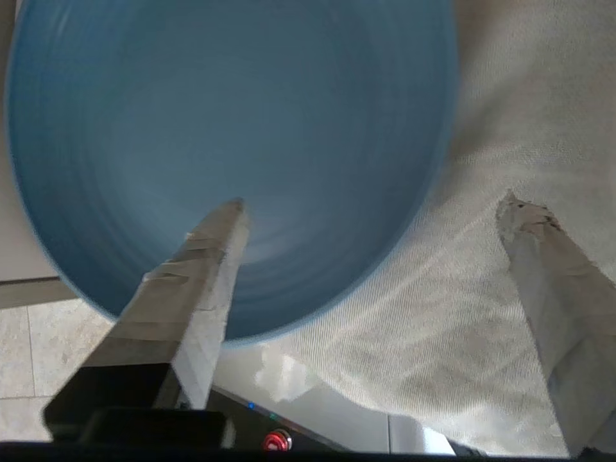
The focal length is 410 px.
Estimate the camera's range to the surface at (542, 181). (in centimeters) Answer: Estimated at 12.7 centimeters.
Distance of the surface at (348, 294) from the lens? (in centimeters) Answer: 14.7 centimeters or so.
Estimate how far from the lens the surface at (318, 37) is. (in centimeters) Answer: Estimated at 16.5 centimeters.
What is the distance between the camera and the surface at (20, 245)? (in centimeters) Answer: It's roughly 25.0 centimeters from the lens.
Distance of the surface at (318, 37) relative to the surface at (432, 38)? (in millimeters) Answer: That's roughly 52 millimeters.
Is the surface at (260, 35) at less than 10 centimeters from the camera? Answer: no
